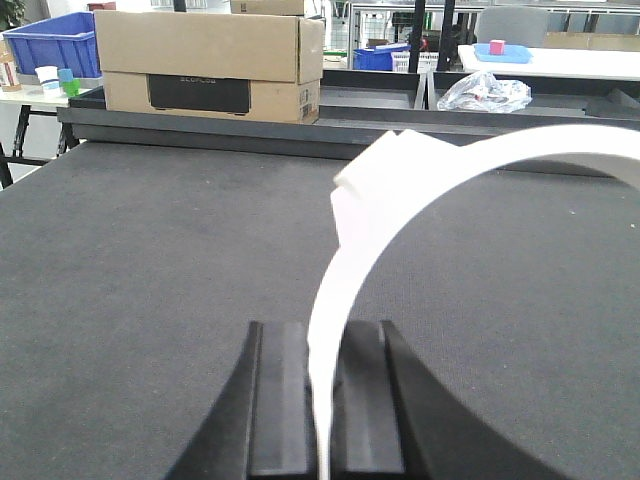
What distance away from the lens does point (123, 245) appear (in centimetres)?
79.7

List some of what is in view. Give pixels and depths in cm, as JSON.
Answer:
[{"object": "cardboard box", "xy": [210, 61], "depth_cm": 110.5}, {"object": "white curved strip", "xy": [400, 199], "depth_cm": 11.5}]

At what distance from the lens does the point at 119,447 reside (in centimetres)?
47.0

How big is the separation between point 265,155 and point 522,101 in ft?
3.579

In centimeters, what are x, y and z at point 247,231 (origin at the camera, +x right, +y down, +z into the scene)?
(-12.6, 1.6, 84.0)

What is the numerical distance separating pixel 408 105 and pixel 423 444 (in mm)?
1814

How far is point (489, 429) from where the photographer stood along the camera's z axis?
0.255 ft

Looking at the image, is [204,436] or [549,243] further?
[549,243]

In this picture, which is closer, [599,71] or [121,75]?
[121,75]

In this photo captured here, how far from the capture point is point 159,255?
0.771 meters

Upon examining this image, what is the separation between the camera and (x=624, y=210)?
35.53 inches

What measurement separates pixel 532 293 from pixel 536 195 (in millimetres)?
336

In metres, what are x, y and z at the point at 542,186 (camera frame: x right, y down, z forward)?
(0.441, -0.071, 0.999)

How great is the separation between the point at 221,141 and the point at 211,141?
0.025m

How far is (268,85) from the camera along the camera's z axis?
43.61 inches

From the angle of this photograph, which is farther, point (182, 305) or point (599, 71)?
point (599, 71)

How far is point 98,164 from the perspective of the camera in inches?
43.35

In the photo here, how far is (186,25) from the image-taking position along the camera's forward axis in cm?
108.2
